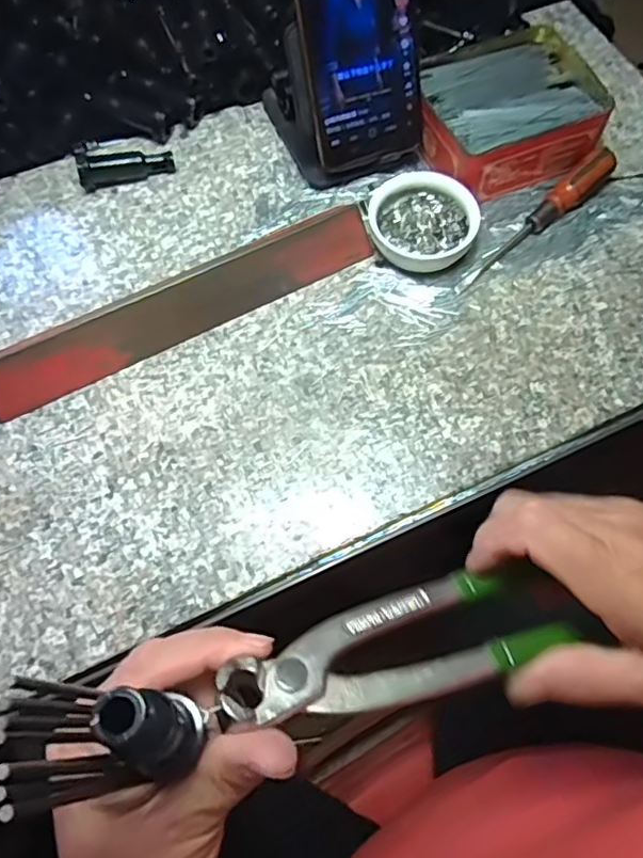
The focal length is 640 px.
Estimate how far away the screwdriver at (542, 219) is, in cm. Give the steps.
Edge pixels: (465, 279), (616, 159)
True size across the line of sight ≈ 13.3 cm
Size in the image = √((616 - 465)² + (279 - 159)²) = 193 px
Distance = focal length · true size / size in the image = 640 · 13.3 / 193 = 44.1 cm
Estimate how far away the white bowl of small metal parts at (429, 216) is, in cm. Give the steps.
Edge pixels: (363, 221), (481, 221)
True size across the line of sight ≈ 8.0 cm
Size in the image = 481 - 363 = 118 px
Distance = focal length · true size / size in the image = 640 · 8.0 / 118 = 43.4 cm
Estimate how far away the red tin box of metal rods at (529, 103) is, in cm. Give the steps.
Edge pixels: (421, 152), (606, 90)
True size across the line of sight ≈ 14.2 cm
Size in the image = √((606 - 421)² + (152 - 90)²) = 195 px
Distance = focal length · true size / size in the image = 640 · 14.2 / 195 = 46.6 cm
